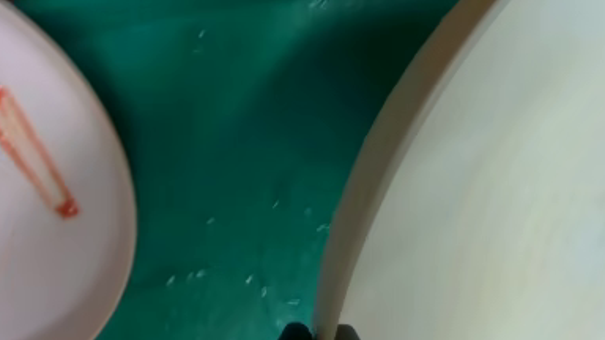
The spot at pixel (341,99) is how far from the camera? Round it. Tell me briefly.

In camera coordinates, the spot at pixel (341,99) has a depth of 0.22 metres.

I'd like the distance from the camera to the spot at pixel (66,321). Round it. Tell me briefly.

From the viewpoint of this photo, the spot at pixel (66,321) is 0.22 metres away.

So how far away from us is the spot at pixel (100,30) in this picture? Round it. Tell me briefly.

The distance between the lens and the spot at pixel (100,30) is 0.20 metres.

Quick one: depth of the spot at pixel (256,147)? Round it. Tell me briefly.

The estimated depth of the spot at pixel (256,147) from the camera is 0.22 metres.

